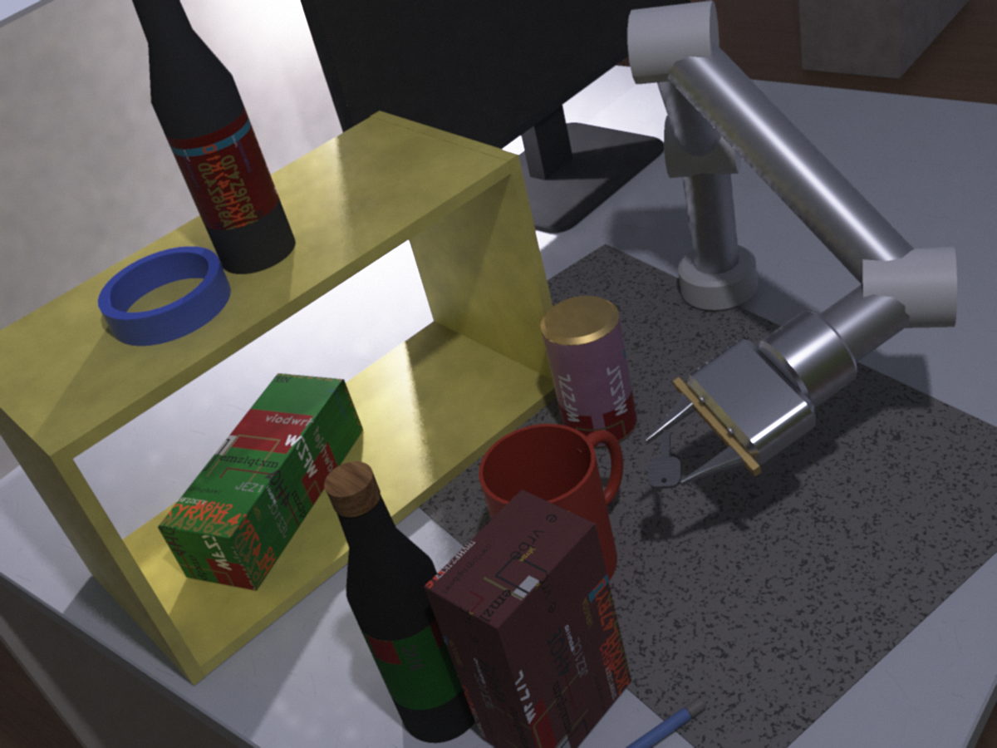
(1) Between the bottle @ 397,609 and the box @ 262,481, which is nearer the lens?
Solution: bottle
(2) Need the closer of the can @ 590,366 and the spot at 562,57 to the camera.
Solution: can @ 590,366
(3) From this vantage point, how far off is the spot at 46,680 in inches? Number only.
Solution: 48.9
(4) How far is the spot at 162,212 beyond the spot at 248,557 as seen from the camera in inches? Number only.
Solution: 12.0
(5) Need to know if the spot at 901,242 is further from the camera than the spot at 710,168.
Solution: No
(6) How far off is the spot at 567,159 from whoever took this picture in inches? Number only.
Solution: 54.3
